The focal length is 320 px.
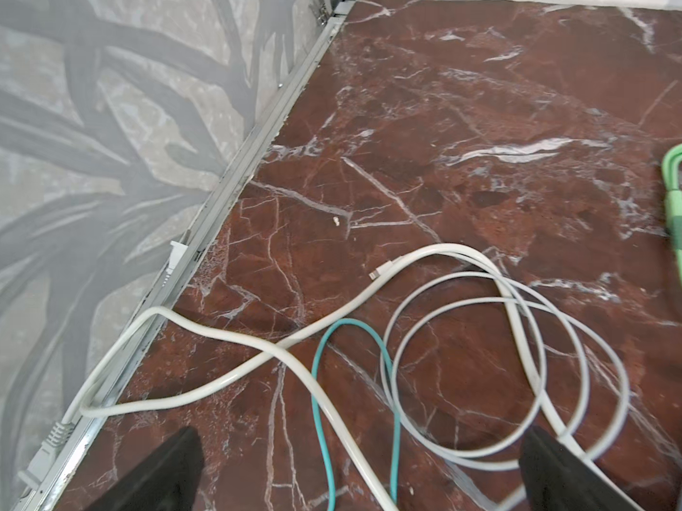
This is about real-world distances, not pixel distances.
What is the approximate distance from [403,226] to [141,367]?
22.4cm

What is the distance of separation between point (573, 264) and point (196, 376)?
0.911 ft

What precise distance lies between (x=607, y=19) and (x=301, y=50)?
0.35m

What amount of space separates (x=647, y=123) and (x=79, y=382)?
1.723ft

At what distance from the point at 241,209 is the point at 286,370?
0.469 ft

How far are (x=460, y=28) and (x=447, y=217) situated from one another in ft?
0.72

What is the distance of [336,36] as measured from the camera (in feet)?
1.23

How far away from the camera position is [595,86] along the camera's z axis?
27.0cm

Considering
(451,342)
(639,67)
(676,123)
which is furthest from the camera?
(639,67)

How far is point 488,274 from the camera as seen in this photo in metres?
0.21

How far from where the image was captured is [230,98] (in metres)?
0.37

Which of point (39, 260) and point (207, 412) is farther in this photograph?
point (39, 260)

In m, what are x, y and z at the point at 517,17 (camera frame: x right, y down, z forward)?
(0.182, -0.228, 0.326)

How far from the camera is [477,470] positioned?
17.8cm

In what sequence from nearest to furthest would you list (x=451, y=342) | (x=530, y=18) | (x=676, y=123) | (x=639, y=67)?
1. (x=451, y=342)
2. (x=676, y=123)
3. (x=639, y=67)
4. (x=530, y=18)

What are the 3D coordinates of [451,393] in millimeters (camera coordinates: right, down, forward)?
(70, 81, 198)

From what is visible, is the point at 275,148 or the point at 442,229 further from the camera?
the point at 275,148

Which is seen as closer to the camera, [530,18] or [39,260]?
[39,260]

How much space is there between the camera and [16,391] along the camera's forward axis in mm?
265

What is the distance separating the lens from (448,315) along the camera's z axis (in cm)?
21.8

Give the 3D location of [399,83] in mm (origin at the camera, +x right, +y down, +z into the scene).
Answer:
(59, -160, 322)

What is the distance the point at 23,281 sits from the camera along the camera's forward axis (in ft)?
0.83

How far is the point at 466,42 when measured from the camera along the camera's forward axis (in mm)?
326
